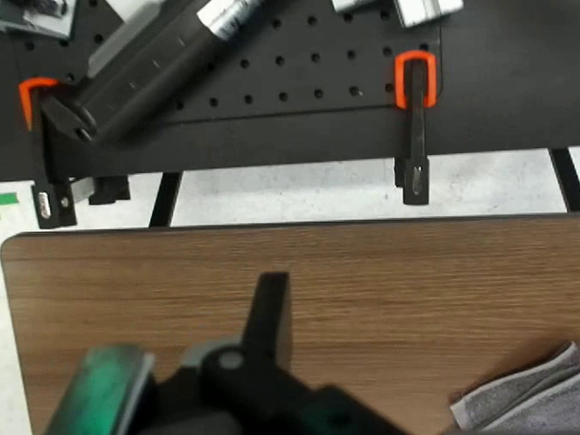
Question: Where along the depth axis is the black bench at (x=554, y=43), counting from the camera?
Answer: 17.2 inches

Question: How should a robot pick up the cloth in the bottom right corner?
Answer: Pinch a raised fold of the fabric and lift it gently, since it is soft and will change shape.

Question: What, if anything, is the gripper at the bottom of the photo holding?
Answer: The gripper doesn't appear to be holding anything.

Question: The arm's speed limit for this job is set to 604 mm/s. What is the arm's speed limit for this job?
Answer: The arm's speed limit is 604 mm/s.

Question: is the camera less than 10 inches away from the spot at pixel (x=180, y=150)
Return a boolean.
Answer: false

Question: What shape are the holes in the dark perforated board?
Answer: Small and round

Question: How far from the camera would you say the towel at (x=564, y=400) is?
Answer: 20.9 inches

